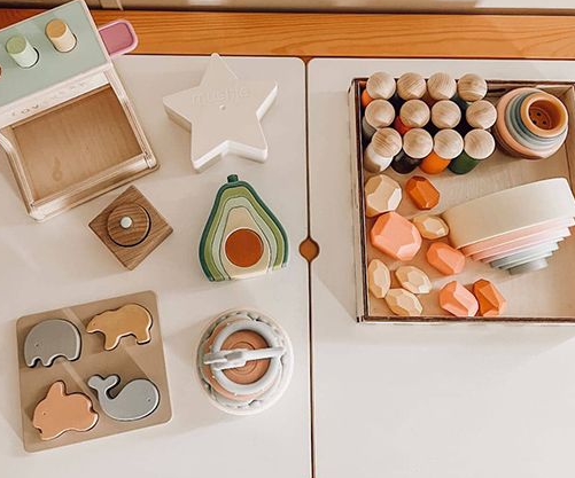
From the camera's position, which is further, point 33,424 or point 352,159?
point 352,159

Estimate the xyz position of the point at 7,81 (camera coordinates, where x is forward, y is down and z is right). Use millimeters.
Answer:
(675, -187, -334)

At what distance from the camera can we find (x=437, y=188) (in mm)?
823

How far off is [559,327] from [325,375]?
332mm

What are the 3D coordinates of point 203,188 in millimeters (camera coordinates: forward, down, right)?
(815, -73, -121)

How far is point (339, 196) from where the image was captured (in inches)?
32.5

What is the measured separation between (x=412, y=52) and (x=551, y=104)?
23 centimetres

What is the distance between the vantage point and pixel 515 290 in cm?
78

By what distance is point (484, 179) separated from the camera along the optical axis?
2.72ft

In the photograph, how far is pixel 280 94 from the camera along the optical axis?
0.86m

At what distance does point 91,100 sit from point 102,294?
28cm

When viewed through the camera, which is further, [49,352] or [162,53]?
[162,53]

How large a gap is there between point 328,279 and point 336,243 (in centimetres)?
5

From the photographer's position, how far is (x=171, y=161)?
826 millimetres

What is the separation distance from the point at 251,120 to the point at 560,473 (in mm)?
624

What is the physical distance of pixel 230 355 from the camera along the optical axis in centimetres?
67

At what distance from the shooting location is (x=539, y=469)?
28.8 inches

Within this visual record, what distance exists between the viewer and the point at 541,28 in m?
0.91

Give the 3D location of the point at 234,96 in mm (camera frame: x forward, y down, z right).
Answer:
(803, -200, -75)

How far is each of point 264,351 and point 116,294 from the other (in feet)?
0.75

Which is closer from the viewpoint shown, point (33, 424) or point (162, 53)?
point (33, 424)
